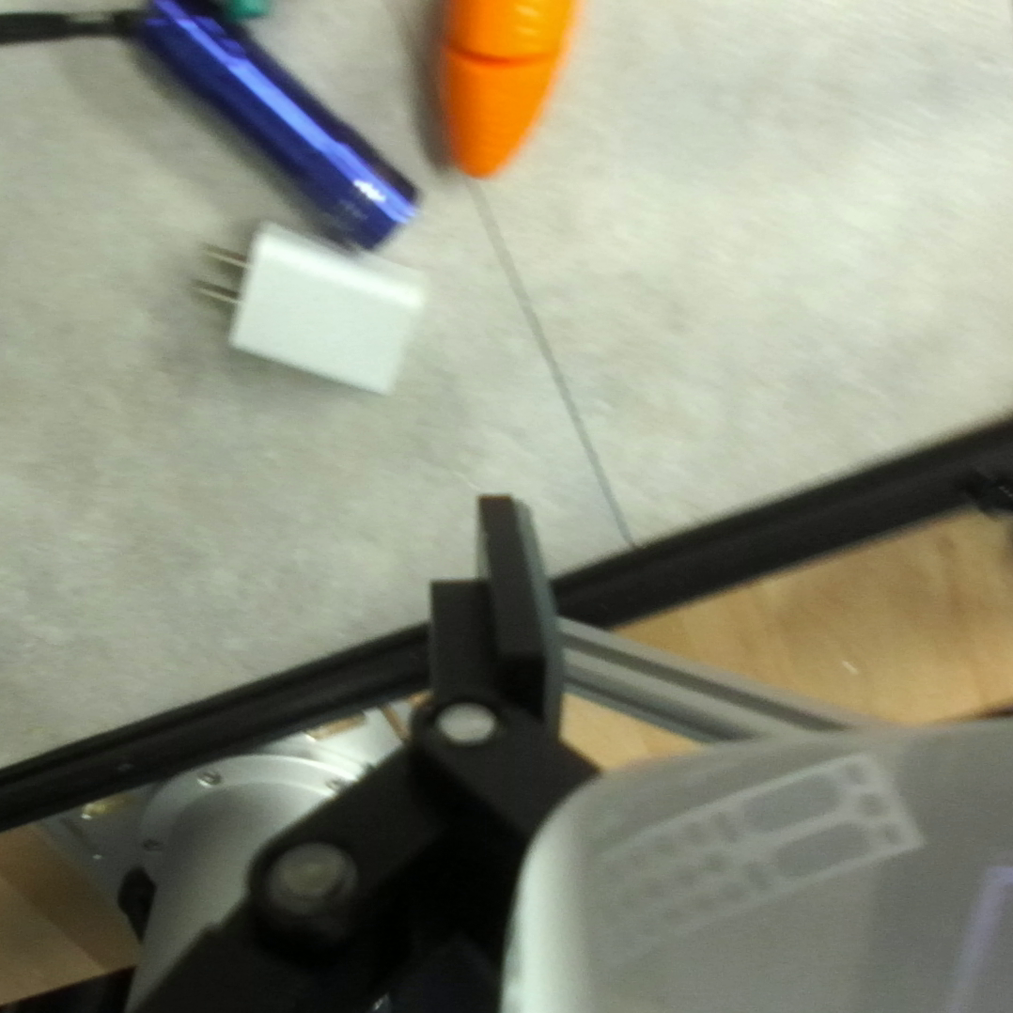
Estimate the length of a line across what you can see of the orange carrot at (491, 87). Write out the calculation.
Actual size ≈ 3.2 cm
Edge pixels: (437, 87), (553, 87)
Size in the image = 553 − 437 = 116 px
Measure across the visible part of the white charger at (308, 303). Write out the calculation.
Actual size ≈ 5.4 cm
Edge pixels: (242, 282), (411, 336)
Size in the image = √((411 − 242)² + (336 − 282)²) = 177 px
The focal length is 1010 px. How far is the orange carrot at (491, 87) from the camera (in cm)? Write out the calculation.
Distance = focal length × actual size / size in the image = 1010 × 3.2 / 116 = 27.9 cm
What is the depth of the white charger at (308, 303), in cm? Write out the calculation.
Distance = focal length × actual size / size in the image = 1010 × 5.4 / 177 = 30.8 cm
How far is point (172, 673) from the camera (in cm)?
42.1
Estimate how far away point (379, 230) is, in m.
0.298
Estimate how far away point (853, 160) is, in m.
0.313
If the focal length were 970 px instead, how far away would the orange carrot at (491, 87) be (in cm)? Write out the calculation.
Distance = focal length × actual size / size in the image = 970 × 3.2 / 116 = 26.8 cm
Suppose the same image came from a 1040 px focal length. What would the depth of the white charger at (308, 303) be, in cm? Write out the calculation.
Distance = focal length × actual size / size in the image = 1040 × 5.4 / 177 = 31.7 cm
